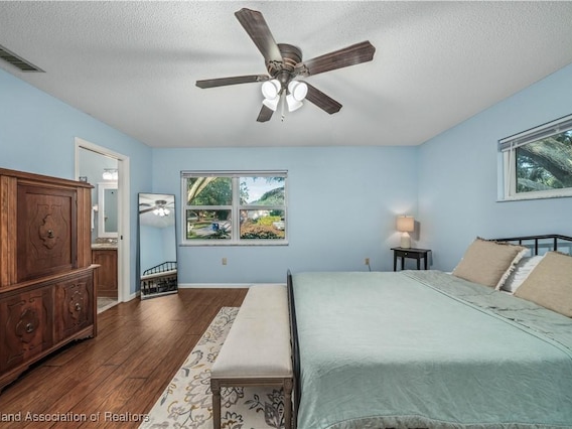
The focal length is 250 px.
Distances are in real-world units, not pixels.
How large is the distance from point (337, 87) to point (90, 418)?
10.5ft

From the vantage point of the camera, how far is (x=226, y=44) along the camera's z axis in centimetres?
182

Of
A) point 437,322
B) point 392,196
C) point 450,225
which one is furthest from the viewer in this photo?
point 392,196

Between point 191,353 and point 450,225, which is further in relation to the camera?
point 450,225

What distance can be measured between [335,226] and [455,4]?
344 cm

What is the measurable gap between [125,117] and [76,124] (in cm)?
52

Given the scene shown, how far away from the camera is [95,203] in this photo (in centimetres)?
467

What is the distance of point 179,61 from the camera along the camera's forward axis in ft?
6.66

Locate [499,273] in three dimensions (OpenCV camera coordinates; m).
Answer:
(1.89, 0.52, 2.20)

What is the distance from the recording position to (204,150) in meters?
4.59

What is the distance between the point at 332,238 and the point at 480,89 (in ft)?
9.56

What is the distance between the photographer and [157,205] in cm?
437

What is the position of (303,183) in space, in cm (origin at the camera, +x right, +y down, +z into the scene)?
(32, -57, 460)

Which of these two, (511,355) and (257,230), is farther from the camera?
(257,230)

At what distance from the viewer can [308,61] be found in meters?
1.61

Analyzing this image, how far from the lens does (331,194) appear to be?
459 centimetres

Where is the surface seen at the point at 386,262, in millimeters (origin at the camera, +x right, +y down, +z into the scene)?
(1838, 875, 4579)

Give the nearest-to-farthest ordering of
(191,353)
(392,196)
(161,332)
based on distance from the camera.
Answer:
(191,353) < (161,332) < (392,196)

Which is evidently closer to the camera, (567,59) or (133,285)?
(567,59)

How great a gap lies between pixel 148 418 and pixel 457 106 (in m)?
4.06

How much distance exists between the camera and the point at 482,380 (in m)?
1.14

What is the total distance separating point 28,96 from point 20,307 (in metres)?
1.95

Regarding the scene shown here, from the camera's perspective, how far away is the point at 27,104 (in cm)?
240
